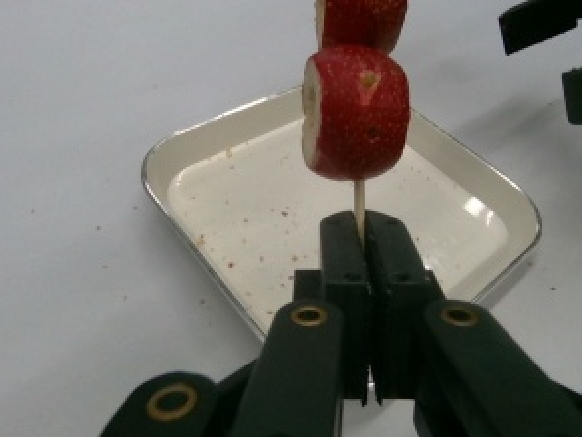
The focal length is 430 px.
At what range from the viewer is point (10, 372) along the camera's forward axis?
6.07 inches

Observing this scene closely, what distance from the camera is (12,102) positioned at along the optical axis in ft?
0.812

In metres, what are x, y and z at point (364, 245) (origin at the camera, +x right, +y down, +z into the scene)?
(0.017, 0.006, 0.098)

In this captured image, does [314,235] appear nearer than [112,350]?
No

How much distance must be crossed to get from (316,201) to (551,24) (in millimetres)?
174

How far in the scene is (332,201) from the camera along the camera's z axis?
215 mm

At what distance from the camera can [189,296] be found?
179 mm

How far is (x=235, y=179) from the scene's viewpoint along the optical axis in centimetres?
21.9

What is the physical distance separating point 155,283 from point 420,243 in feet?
0.395

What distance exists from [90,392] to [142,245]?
0.064 metres

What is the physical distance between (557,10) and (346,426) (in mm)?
245

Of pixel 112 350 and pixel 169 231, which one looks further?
pixel 169 231

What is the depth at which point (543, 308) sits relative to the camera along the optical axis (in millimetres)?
188

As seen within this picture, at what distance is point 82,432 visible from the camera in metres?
0.144

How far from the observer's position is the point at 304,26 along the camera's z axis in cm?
33.7

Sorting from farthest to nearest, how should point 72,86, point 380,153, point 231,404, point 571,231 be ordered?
point 72,86, point 571,231, point 380,153, point 231,404

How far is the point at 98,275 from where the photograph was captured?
0.596ft

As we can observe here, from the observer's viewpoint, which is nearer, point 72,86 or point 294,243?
point 294,243

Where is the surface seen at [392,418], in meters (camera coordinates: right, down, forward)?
(0.037, 0.072, 0.153)

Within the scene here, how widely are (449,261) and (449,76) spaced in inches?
6.81

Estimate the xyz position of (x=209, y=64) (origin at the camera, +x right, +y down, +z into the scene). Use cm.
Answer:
(-5.4, -10.2, 28.9)

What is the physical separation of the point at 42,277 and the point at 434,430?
167 millimetres

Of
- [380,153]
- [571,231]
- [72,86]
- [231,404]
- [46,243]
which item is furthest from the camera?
[72,86]
